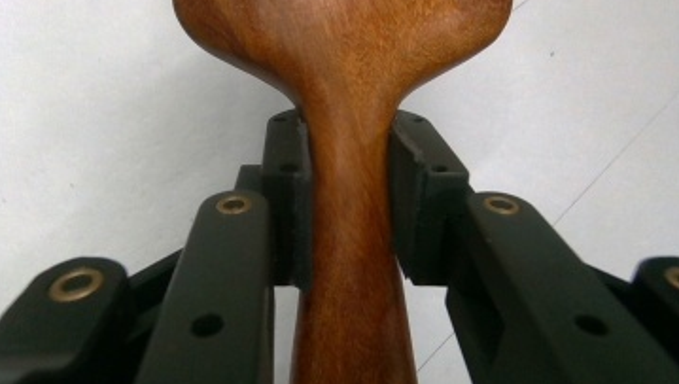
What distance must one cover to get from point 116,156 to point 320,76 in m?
0.124

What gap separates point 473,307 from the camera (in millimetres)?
77

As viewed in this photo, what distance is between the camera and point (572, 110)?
0.215 metres

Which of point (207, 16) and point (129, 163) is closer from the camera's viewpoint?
point (207, 16)

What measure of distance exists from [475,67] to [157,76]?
15.9 cm

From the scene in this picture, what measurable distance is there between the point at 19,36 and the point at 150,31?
0.060 metres

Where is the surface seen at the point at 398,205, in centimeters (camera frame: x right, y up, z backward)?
(1.3, -0.3, -9.1)

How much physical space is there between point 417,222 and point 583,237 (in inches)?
5.79

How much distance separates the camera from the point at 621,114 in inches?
8.58

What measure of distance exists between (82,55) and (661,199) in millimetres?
286

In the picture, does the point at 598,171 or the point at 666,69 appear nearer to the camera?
the point at 598,171

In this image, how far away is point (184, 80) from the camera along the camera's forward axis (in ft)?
0.622

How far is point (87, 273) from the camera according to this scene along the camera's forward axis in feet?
0.202

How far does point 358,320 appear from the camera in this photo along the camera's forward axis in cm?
8.1

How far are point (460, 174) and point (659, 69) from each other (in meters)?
0.224

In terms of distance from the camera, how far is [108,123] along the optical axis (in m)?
0.177

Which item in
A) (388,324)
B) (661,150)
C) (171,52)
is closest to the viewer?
(388,324)

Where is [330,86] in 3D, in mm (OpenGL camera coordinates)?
(-2, 24, -91)

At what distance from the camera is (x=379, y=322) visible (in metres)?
0.082

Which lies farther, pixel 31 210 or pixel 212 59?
pixel 212 59

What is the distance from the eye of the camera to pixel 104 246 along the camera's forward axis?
161 mm

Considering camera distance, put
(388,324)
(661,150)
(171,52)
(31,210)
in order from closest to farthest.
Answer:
(388,324) < (31,210) < (171,52) < (661,150)

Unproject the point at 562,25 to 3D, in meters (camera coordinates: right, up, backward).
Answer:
(0.124, 0.093, -0.232)
